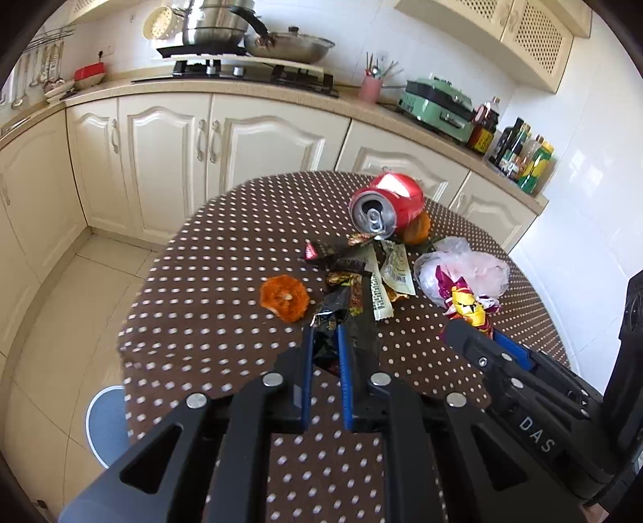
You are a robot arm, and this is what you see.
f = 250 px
The spot at x=365, y=390 vs the spot at x=480, y=155: is the first one nearer the camera? True or false?
Answer: True
Verify: the spot at x=479, y=287 has smaller depth from the camera than the spot at x=304, y=439. True or false?
Answer: False
depth from camera for the spot at x=479, y=331
No need to be exact.
Answer: Somewhere near 0.12 m.
Compute the depth of the spot at x=396, y=309 in camera coordinates. No need to be exact.
Answer: The depth is 0.21 m.
